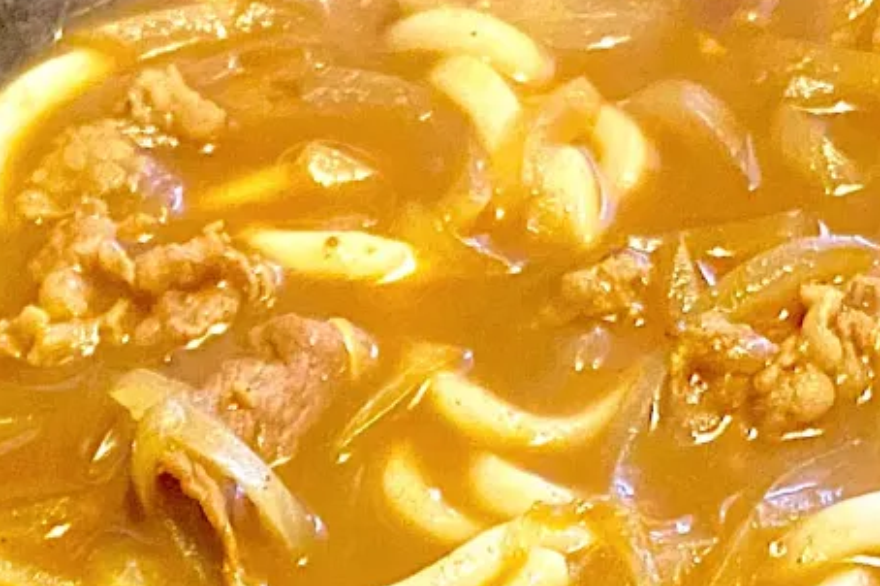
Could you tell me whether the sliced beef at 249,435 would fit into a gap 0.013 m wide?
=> Nope.
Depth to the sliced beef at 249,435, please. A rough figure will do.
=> 0.37 m.
